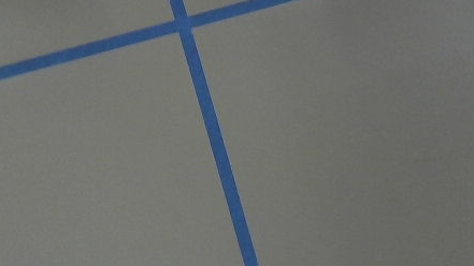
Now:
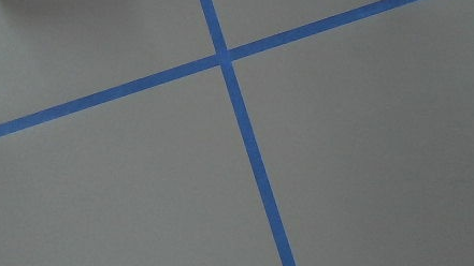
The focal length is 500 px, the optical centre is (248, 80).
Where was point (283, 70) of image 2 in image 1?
[246, 40]
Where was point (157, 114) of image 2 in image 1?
[107, 83]
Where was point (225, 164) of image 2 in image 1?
[180, 139]
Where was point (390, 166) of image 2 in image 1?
[354, 145]
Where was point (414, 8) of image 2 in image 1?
out of view
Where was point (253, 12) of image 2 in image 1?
out of view
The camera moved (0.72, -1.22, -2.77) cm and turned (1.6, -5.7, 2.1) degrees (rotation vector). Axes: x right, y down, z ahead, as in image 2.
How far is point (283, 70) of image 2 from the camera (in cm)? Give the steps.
Match in image 1: (246, 40)
Lens distortion: small
With the camera's turn undone = (246, 40) rotated by (-1.6, 5.7, -2.1) degrees = (295, 53)
Shift in y = 53 - 70 = -17 px
Pixels from centre = 53 - 80 = -27 px
Depth = (focal length * move down - pixels from centre * move ahead) / shift = (500 * (-1.22) - (-27) * (-2.77)) / (-17) = (-610 - 74.79) / (-17) = -684.79 / (-17) = 40.3 cm
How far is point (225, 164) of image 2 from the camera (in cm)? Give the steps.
Match in image 1: (180, 139)
Lens distortion: small
With the camera's turn undone = (180, 139) rotated by (-1.6, 5.7, -2.1) degrees = (232, 154)
Shift in y = 154 - 164 = -10 px
Pixels from centre = 154 - 80 = 74 px
Depth = (focal length * move down - pixels from centre * move ahead) / shift = (500 * (-1.22) - 74 * (-2.77)) / (-10) = (-610 - (-204.98)) / (-10) = -405.02 / (-10) = 40.5 cm
